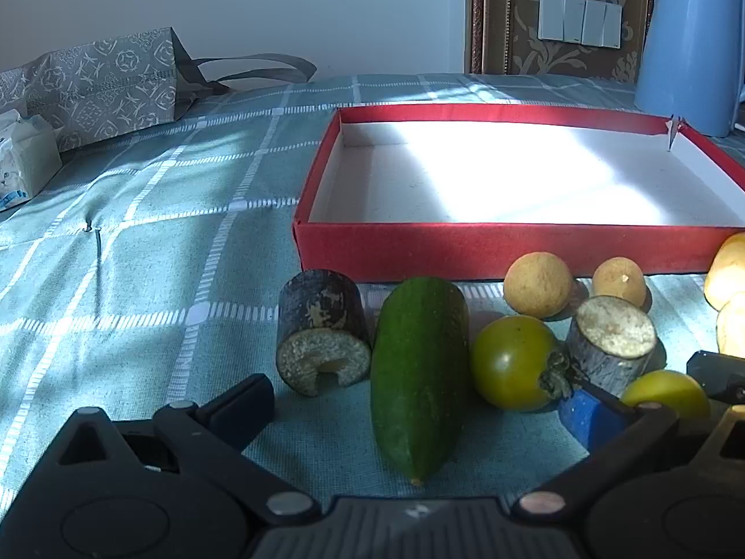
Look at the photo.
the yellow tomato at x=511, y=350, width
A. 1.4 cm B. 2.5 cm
B
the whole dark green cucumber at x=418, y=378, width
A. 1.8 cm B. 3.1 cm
B
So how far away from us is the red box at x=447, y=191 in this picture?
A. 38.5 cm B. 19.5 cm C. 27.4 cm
C
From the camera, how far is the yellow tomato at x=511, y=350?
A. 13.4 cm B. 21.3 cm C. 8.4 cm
A
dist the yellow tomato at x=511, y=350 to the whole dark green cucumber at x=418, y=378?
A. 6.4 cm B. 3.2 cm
B
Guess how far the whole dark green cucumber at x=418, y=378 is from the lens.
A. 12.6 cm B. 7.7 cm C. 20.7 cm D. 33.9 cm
A
